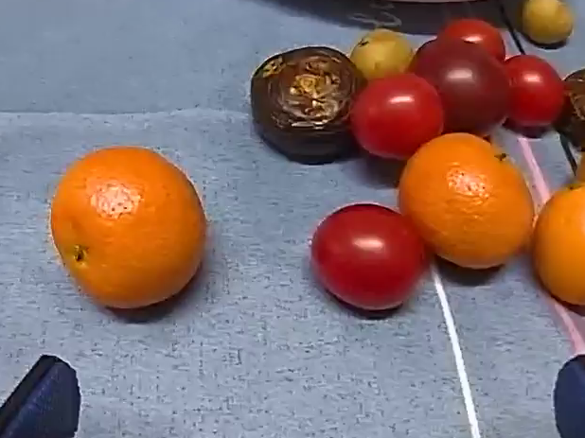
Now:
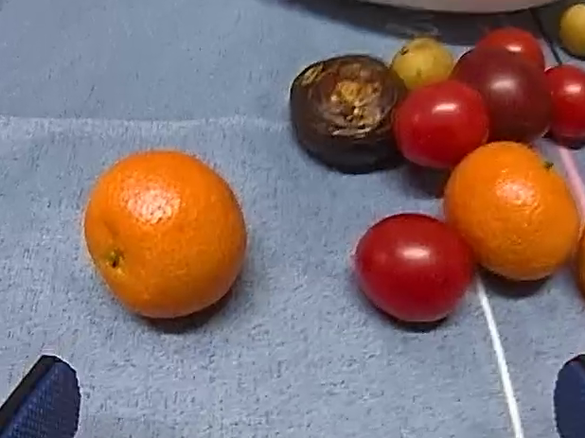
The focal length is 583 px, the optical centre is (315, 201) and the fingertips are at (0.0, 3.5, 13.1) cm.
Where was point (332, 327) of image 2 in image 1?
[290, 315]
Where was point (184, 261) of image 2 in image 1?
[144, 255]
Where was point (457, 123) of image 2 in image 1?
[413, 115]
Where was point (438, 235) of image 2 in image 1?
[392, 225]
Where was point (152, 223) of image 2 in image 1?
[114, 219]
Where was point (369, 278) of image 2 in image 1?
[325, 268]
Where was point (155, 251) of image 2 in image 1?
[117, 245]
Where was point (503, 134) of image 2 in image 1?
[458, 125]
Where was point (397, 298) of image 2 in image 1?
[352, 287]
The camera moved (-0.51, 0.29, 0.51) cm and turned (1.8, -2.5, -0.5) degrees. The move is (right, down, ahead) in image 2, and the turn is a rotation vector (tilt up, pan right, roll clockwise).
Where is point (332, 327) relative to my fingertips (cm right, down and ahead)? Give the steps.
In image 1: (290, 315)
Lens distortion: small
Corrected for the turn = (290, 315) rotated by (-1.8, 2.5, 0.5) degrees = (314, 334)
Shift in x = 314 − 332 = -18 px
Pixels from centre = 314 − 315 = -1 px
Depth = (focal length × move right − pixels from centre × move ahead) / shift = (583 × (-0.51) − (-1) × 0.51) / (-18) = (-297.33 − (-0.51)) / (-18) = -296.82 / (-18) = 16.5 cm
Right of the camera = (x − centre x) × depth / focal length = (332 − 315) × 16.5 / 583 = 0.5 cm
Down from the camera = (y − centre y) × depth / focal length = (327 − 201) × 16.5 / 583 = 3.6 cm
From the fingertips = (right, down, depth) − fingertips = (0.5, 3.6, 16.5) − (0.0, 3.5, 13.1) = (0.5, 0.1, 3.4) cm
Between the fingers? no
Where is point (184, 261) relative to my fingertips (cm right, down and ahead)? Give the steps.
In image 1: (144, 255)
Lens distortion: too large to triangulate
Depth by eye ≈ 14.0 cm
Right of the camera = (x − centre x) × depth / focal length = (184 − 315) × 14.0 / 583 = -3.1 cm
Down from the camera = (y − centre y) × depth / focal length = (261 − 201) × 14.0 / 583 = 1.4 cm
From the fingertips = (right, down, depth) − fingertips = (-3.1, 1.4, 14.0) − (0.0, 3.5, 13.1) = (-3.1, -2.1, 0.9) cm
Between the fingers? maybe
